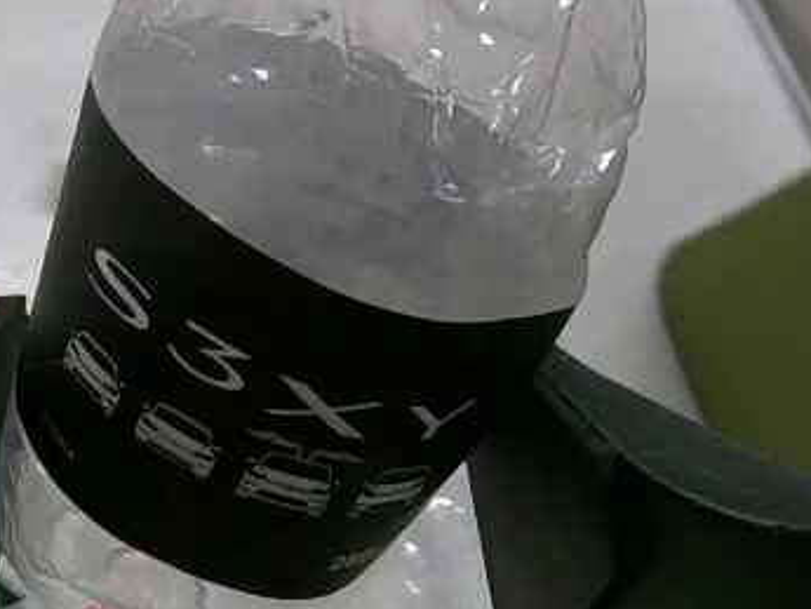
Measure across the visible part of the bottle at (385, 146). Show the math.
Actual size ≈ 5.1 cm
Edge pixels: (93, 72), (608, 204)
Size in pixels = √((608 − 93)² + (204 − 72)²) = 532 px
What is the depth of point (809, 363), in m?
0.510
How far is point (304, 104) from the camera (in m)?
0.078
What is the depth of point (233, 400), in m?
0.088
